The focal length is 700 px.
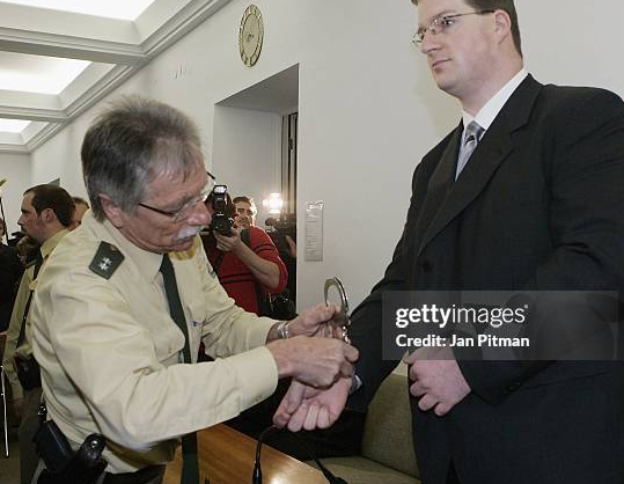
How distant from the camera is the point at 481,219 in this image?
139 centimetres

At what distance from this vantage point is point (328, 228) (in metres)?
4.46

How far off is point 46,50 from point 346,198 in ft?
15.3

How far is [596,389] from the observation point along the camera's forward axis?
126cm

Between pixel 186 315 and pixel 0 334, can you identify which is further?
pixel 0 334

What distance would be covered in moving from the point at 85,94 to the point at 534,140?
9.09 metres

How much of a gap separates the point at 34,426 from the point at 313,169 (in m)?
2.44

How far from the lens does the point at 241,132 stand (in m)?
6.27

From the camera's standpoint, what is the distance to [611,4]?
2.52 metres

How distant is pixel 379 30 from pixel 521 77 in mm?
2489

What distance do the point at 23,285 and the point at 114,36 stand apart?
4.54 metres

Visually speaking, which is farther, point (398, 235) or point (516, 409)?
point (398, 235)

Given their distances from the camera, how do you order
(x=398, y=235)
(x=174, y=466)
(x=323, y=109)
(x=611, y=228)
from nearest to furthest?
(x=611, y=228)
(x=174, y=466)
(x=398, y=235)
(x=323, y=109)

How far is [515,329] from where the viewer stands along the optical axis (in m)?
1.27

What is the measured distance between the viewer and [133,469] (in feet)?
4.90

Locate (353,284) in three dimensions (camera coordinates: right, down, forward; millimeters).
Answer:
(247, 250, 4142)

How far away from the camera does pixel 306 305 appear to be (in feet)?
15.7

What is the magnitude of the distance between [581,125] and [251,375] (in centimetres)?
78

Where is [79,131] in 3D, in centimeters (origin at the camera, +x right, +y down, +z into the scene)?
(-351, -167, 1057)

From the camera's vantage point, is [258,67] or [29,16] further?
[29,16]

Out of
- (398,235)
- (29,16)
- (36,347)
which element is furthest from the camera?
(29,16)

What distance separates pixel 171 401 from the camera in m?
1.21

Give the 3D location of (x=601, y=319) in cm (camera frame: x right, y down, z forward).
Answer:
(52, 14, 125)
